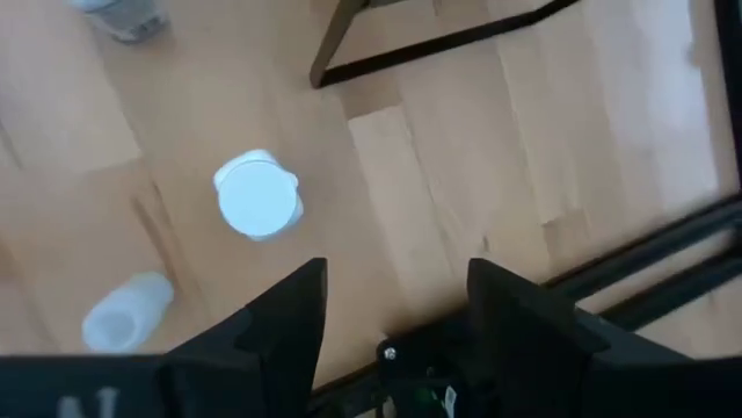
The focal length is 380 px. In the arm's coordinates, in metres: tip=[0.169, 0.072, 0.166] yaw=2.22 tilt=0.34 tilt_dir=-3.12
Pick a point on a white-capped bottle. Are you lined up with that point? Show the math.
White-capped bottle: pixel (257, 194)
Where the gripper would land: (336, 212)
Offset right in the image ≈ -0.049 m
Offset up in the image ≈ 0.018 m
Image right, in the arm's axes = (cos(yaw), sin(yaw)) = (cos(2.22), sin(2.22)) = (-0.605, 0.797)
Image up, in the arm's axes = (-sin(yaw), cos(yaw)) = (-0.797, -0.605)
Move = offset right × image right + offset up × image up = -0.049 × (-0.605, 0.797) + 0.018 × (-0.797, -0.605) = (0.015, -0.050) m
Target = tip + move = (0.169, 0.072) + (0.015, -0.050) = (0.184, 0.022) m
Distance to move = √(0.015² + (-0.050)²) = 0.052 m
Lined up (within 0.02 m)? 0.052 ≥ 0.02, so no
